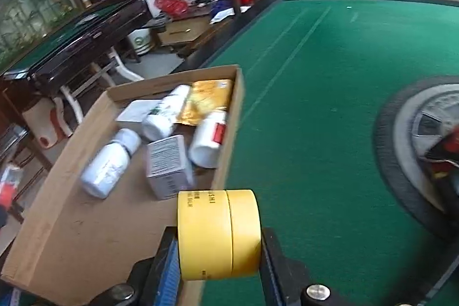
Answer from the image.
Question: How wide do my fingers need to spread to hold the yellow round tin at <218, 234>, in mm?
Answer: That'd be about 32mm.

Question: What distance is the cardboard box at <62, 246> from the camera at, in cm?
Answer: The depth is 27.7cm.

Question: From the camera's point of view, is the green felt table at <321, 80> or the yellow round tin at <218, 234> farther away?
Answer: The green felt table is the farther one.

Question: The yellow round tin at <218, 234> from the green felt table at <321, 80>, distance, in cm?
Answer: Just about 29.7cm.

